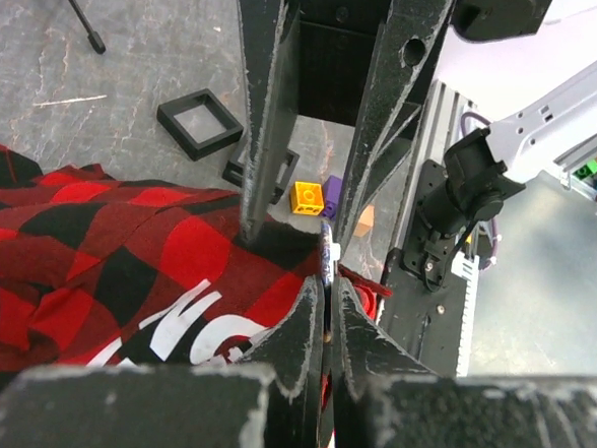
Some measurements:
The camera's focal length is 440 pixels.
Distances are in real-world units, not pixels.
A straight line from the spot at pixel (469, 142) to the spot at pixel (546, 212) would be 33 centimetres long.
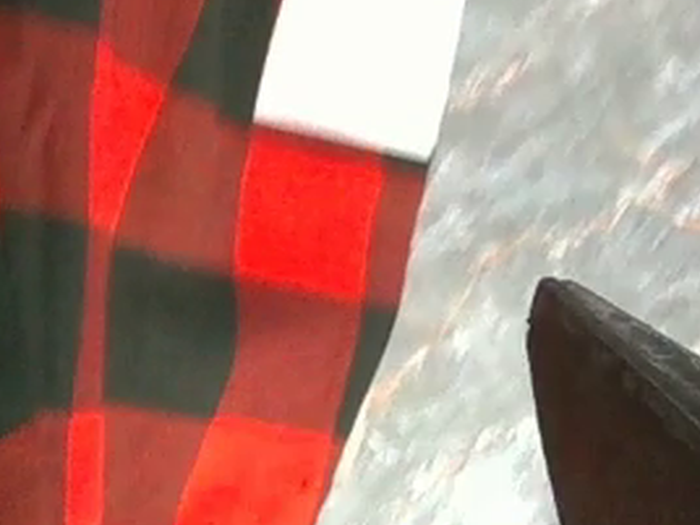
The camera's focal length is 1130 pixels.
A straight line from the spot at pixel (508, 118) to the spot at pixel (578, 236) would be 4 centimetres long.
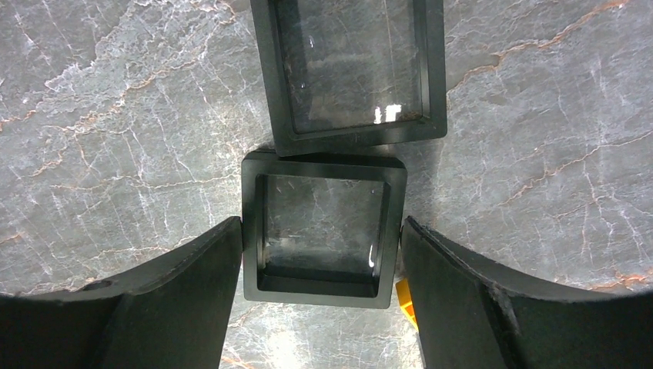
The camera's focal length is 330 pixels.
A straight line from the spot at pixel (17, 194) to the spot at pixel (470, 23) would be 24 centimetres long.
